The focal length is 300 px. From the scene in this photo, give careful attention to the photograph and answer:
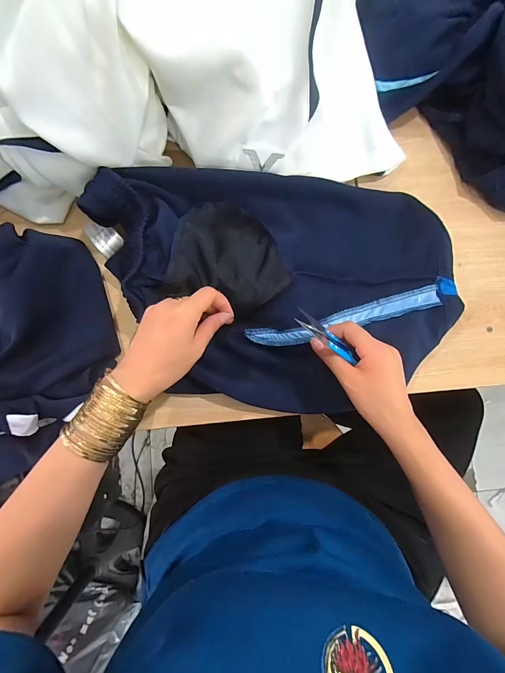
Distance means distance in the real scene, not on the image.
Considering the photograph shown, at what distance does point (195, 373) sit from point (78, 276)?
179 mm

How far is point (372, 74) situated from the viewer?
363 millimetres

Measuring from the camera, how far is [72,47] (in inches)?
9.94

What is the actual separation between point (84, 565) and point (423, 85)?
56.93 inches

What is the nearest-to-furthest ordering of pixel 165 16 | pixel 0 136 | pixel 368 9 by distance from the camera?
pixel 165 16
pixel 0 136
pixel 368 9

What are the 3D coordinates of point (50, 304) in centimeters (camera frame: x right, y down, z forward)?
(-22.3, -3.6, 33.3)

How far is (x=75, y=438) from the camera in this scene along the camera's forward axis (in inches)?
10.21

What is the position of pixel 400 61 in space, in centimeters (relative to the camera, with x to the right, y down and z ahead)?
(18.2, -33.8, 37.1)

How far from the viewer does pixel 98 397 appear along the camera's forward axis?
0.867 ft

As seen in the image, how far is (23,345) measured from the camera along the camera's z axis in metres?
0.315

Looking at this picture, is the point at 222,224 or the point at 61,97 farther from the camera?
the point at 222,224

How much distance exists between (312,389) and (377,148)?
1.035ft

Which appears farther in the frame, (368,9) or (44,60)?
(368,9)

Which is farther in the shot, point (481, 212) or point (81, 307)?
point (481, 212)

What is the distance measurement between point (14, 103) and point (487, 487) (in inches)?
61.92

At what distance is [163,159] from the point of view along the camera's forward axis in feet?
1.185

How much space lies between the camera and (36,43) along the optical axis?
0.247 metres

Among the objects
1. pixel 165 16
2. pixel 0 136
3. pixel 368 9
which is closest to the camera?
pixel 165 16

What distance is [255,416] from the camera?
0.368 metres

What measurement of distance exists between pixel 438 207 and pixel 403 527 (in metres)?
0.426

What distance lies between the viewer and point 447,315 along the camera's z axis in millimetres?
361

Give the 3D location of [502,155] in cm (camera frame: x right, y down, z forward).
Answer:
(31.6, -22.9, 38.1)

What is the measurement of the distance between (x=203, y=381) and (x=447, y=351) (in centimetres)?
30.8
